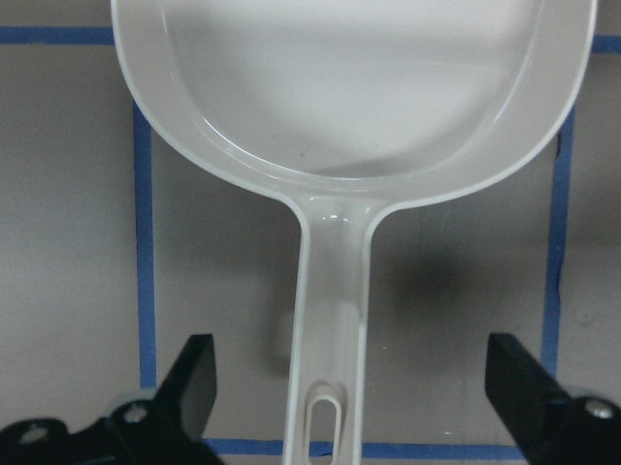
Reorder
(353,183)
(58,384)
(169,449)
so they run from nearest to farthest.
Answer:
1. (169,449)
2. (353,183)
3. (58,384)

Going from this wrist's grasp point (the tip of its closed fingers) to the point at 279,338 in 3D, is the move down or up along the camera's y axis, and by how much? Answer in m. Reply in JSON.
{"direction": "down", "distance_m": 0.025}

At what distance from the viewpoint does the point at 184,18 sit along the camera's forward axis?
0.802 feet

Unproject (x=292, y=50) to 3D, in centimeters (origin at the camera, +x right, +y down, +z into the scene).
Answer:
(-1.4, -9.9, 24.8)

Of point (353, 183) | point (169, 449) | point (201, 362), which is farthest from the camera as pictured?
point (353, 183)

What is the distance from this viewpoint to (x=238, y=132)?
25.2 centimetres

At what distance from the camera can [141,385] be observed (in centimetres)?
27.3

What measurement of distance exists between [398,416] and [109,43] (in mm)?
273

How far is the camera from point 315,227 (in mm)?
198

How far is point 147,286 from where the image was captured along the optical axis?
0.877 ft

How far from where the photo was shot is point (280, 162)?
0.832 ft

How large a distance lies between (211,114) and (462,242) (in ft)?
0.523

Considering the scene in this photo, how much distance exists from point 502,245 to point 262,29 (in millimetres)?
181

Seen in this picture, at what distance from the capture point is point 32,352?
272 millimetres

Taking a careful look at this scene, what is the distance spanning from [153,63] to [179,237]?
9.6 cm

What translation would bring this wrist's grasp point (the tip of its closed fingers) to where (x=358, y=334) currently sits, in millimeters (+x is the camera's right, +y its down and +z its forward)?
(5, 4, 30)

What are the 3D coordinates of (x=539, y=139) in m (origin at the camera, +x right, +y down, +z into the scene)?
(0.103, -0.043, 0.211)

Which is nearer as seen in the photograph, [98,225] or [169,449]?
[169,449]

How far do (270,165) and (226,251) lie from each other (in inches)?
2.23

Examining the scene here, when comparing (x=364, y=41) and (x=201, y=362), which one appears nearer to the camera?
(x=201, y=362)

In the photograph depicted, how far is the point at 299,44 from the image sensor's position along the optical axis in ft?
0.813

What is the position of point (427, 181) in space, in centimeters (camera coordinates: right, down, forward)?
(5.7, -2.6, 23.9)

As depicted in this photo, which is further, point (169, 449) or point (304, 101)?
point (304, 101)

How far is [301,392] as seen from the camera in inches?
7.32

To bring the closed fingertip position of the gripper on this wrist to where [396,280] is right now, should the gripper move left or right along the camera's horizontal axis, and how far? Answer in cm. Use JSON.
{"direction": "right", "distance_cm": 3.4}

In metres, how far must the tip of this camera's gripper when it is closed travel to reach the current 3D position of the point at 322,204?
0.066
